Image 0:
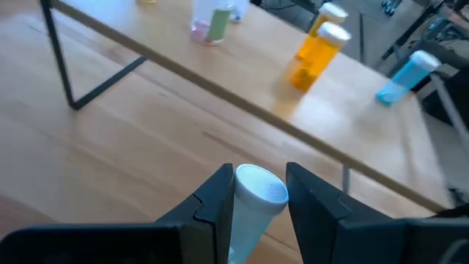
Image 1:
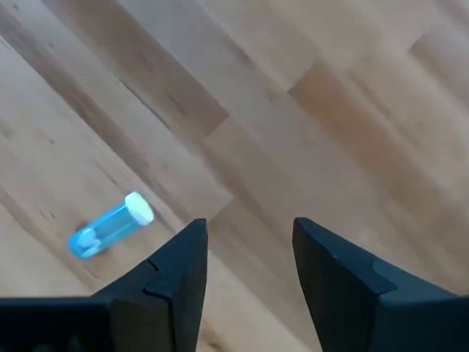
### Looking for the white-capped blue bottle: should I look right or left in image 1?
Left.

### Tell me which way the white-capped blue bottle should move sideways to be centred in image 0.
Left.

